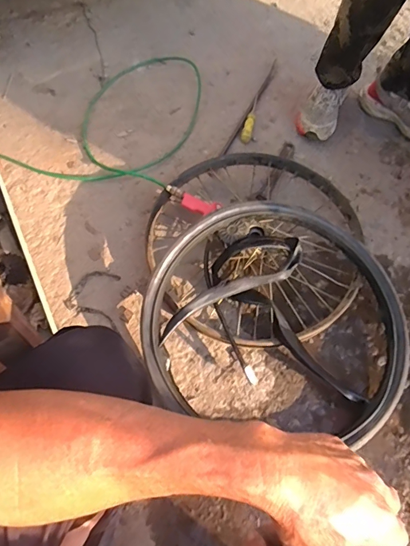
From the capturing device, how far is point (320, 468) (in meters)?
0.30

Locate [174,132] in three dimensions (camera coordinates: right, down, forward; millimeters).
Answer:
(-93, -428, 1258)

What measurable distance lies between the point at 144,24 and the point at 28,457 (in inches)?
68.16

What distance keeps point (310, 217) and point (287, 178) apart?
0.23 m

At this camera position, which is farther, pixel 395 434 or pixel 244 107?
pixel 244 107

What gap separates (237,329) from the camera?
920mm

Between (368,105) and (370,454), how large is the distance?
40.79 inches

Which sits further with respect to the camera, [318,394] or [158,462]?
[318,394]

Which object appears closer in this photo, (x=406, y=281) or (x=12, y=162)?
(x=406, y=281)

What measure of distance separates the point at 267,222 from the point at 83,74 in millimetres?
884

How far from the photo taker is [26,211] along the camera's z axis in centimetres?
109.4

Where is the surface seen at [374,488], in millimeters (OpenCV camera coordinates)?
(125, 159, 304)

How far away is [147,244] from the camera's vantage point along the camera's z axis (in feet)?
3.22

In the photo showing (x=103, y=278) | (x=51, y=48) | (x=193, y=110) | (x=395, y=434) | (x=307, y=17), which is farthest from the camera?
(x=307, y=17)

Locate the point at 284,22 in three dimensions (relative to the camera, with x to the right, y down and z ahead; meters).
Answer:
(0.309, -0.979, 1.610)

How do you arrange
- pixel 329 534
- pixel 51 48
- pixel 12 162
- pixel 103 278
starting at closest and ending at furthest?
pixel 329 534 < pixel 103 278 < pixel 12 162 < pixel 51 48

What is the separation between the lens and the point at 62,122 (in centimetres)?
126.5

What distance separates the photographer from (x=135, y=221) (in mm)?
1075

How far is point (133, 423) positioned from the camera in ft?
0.98

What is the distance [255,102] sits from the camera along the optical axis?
1.33 metres

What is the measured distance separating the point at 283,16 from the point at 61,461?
1809mm

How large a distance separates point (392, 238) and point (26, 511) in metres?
1.05

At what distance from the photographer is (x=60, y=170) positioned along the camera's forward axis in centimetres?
117.3
